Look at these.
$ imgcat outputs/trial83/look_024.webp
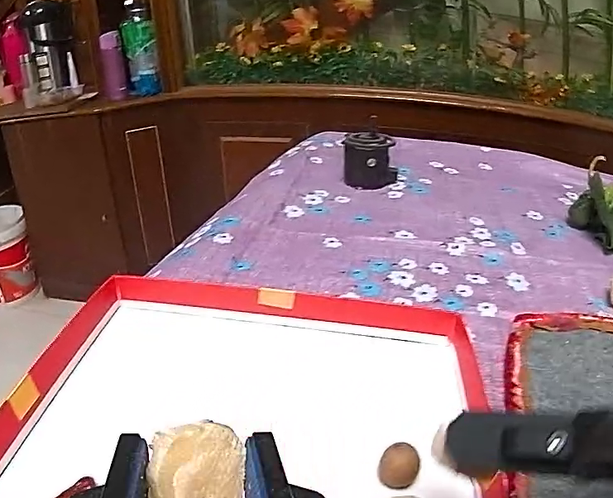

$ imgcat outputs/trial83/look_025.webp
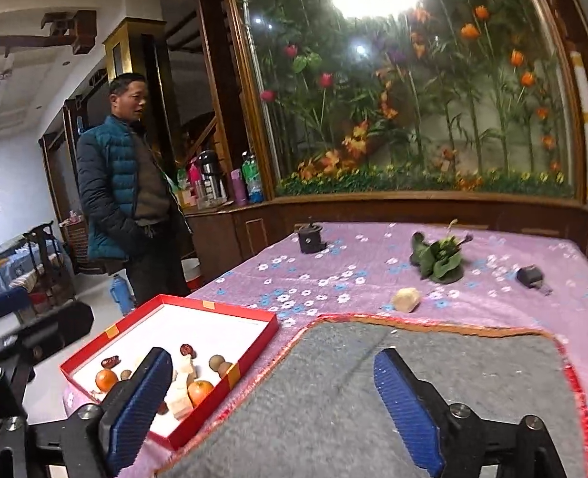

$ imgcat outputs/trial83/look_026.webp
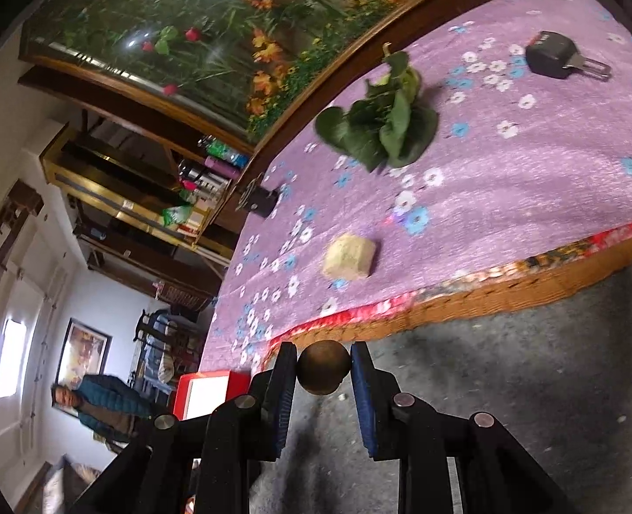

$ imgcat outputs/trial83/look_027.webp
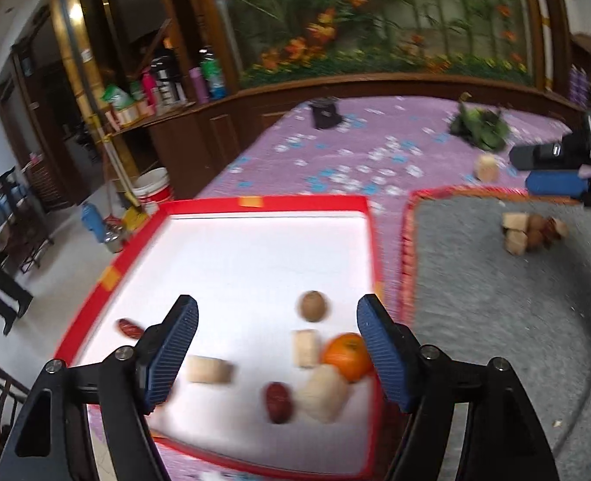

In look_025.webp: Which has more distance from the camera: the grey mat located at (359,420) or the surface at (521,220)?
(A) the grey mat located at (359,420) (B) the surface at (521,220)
B
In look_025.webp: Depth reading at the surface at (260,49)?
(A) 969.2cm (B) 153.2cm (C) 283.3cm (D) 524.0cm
B
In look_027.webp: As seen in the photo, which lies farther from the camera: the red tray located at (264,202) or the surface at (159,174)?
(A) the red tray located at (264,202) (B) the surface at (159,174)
B
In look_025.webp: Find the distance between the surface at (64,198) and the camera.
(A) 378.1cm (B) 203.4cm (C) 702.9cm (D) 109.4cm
A
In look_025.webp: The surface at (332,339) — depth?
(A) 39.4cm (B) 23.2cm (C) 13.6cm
A
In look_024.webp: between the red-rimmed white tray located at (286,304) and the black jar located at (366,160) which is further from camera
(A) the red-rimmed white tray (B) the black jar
B
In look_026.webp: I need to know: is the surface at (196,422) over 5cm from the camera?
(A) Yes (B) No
A
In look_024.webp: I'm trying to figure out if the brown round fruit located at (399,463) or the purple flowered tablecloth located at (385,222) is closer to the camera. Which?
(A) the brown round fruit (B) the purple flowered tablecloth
A
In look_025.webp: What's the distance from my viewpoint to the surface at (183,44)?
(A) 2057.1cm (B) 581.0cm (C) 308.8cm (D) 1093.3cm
C
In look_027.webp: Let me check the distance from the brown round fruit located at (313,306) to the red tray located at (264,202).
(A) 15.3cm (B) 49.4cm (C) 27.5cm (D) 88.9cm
A
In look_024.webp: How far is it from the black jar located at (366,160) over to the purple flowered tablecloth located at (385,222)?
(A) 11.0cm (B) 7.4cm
A
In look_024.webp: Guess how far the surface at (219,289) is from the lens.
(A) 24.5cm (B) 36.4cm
B
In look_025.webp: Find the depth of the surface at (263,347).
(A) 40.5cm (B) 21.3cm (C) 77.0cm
A
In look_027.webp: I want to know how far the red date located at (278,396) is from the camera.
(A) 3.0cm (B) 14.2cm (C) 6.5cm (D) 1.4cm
B
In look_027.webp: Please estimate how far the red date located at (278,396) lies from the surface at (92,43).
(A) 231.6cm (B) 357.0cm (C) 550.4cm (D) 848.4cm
A
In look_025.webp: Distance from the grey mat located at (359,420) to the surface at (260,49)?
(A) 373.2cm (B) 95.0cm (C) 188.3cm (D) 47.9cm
C
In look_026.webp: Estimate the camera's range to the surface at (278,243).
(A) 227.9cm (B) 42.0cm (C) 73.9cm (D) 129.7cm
B
